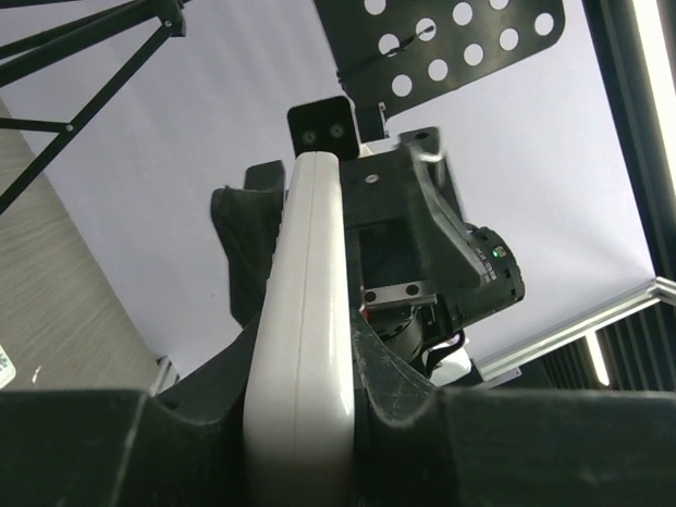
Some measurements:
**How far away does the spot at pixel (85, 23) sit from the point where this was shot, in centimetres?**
46.9 centimetres

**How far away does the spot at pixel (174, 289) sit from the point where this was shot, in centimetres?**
80.3 centimetres

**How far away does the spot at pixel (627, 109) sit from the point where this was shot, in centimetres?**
246.0 centimetres

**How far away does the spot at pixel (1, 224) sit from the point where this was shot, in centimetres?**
54.5 centimetres

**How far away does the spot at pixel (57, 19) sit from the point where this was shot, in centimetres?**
67.3 centimetres

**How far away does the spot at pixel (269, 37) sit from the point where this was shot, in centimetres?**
73.6 centimetres

